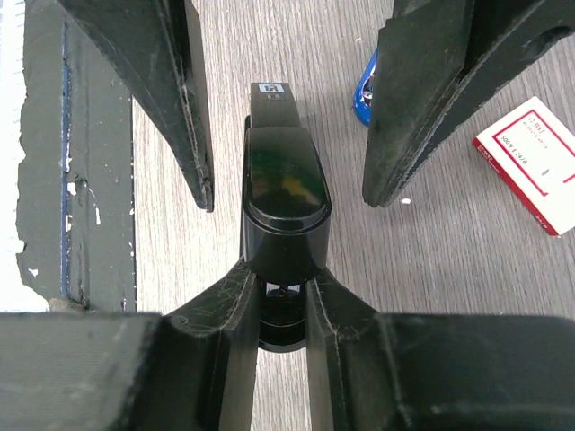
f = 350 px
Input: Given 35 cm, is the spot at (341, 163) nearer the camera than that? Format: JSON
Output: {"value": true}
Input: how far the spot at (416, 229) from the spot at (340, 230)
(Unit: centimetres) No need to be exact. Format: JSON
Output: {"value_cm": 5}
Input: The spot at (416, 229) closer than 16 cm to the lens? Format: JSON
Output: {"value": false}
